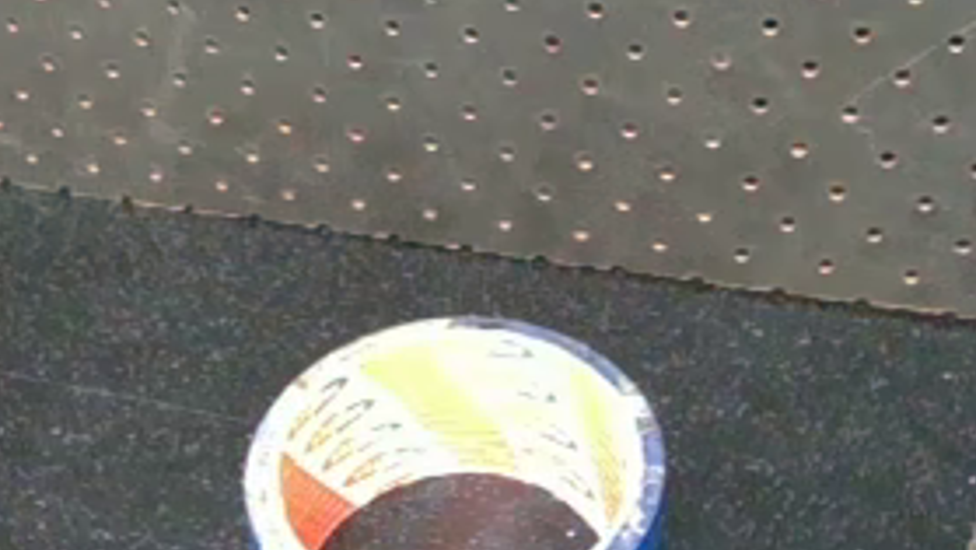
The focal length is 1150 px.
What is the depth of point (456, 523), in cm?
29.0
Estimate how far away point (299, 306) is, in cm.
37.1
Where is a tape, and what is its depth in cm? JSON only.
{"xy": [453, 394], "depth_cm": 28.5}
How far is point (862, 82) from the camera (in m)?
0.332
